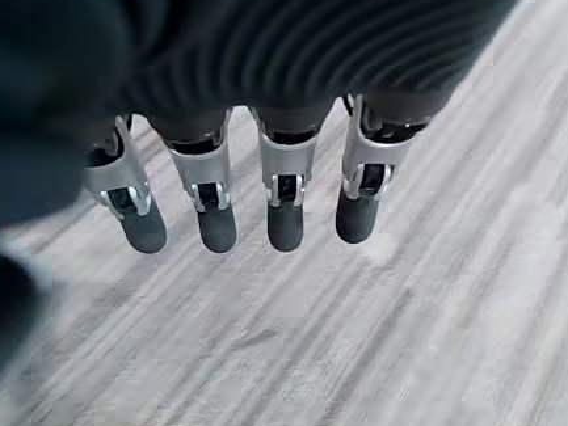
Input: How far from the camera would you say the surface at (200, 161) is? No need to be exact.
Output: About 13 centimeters
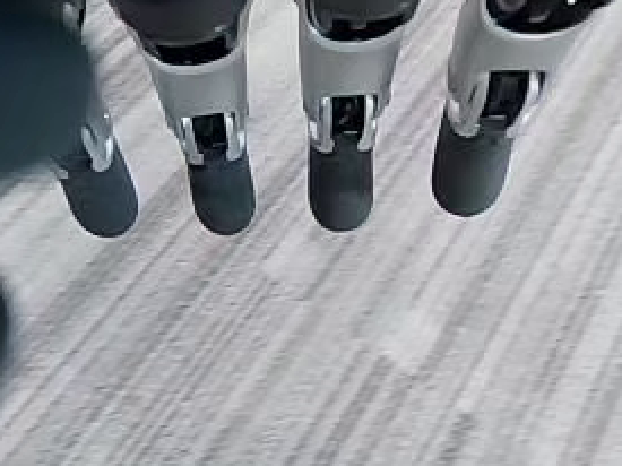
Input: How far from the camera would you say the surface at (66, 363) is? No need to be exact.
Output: About 44 centimeters
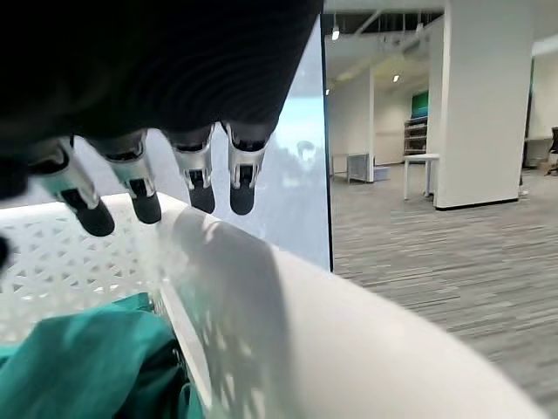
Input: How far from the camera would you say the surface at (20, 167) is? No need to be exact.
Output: About 8 centimeters
